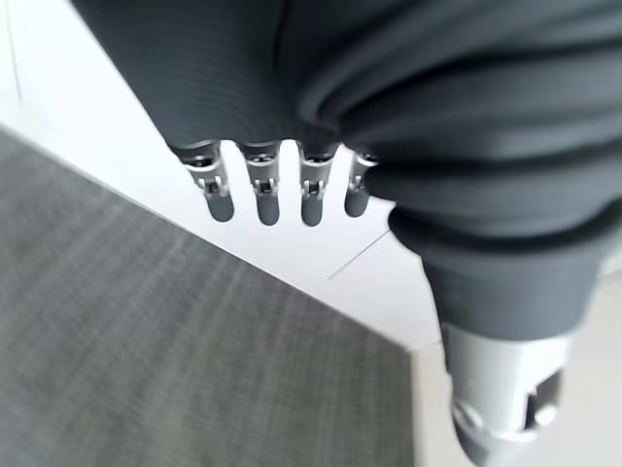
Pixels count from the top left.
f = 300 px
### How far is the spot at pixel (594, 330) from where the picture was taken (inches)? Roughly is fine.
About 22 in

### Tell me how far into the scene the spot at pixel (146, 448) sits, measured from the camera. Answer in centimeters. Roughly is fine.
About 52 cm

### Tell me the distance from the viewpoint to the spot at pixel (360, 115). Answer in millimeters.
About 64 mm

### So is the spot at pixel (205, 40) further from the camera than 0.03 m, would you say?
Yes

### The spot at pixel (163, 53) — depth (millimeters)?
About 65 mm

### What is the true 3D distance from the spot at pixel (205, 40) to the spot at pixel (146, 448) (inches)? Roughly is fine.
About 26 in

